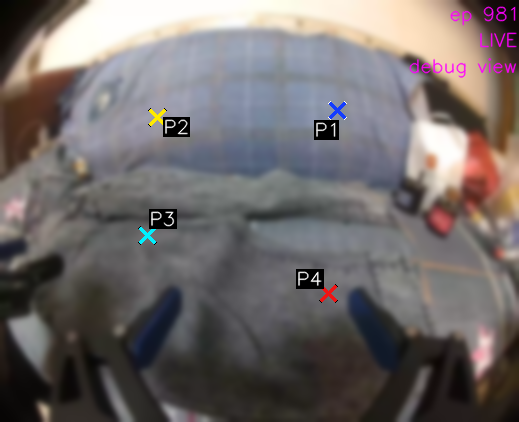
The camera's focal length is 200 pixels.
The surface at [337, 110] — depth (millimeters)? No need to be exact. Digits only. 406
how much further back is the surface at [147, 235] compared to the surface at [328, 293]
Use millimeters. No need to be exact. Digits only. 37
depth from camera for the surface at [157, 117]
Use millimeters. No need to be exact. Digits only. 413
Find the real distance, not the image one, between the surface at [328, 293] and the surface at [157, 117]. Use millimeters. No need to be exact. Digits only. 544
